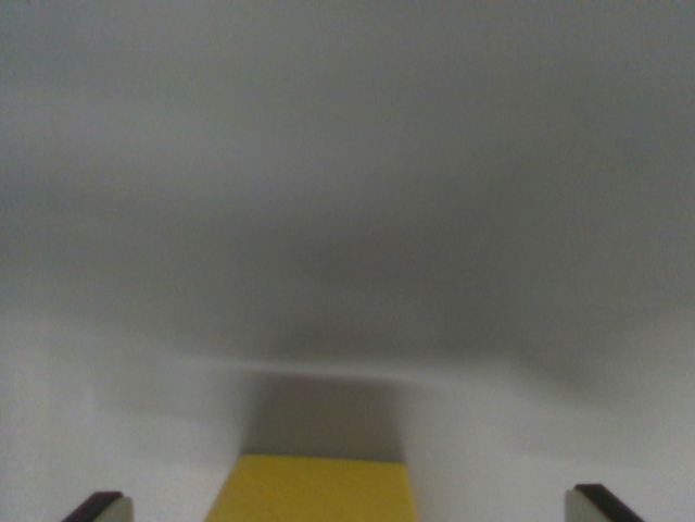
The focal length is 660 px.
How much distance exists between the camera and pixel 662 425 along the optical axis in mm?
171

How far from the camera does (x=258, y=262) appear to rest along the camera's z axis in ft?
0.550

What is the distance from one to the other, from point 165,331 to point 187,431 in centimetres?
2.6

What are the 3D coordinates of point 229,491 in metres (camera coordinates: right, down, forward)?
(-0.028, 0.052, 0.155)

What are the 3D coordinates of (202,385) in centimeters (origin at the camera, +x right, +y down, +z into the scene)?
(-3.8, 3.0, 17.0)

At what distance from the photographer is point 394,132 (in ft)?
0.542

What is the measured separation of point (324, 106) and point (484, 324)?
68 millimetres

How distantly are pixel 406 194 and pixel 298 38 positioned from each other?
0.046m

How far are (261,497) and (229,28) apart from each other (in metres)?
0.111

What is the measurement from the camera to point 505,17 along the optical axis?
0.163m

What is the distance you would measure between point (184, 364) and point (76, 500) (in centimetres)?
4.5

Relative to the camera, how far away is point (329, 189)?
6.55 inches

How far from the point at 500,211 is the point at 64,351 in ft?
0.379

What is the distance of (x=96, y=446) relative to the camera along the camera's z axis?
17.1 centimetres

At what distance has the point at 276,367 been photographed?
0.170 meters

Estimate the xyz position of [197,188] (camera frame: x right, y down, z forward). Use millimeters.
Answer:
(-39, -20, 166)

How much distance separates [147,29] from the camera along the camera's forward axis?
0.535 feet

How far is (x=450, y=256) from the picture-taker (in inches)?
6.60
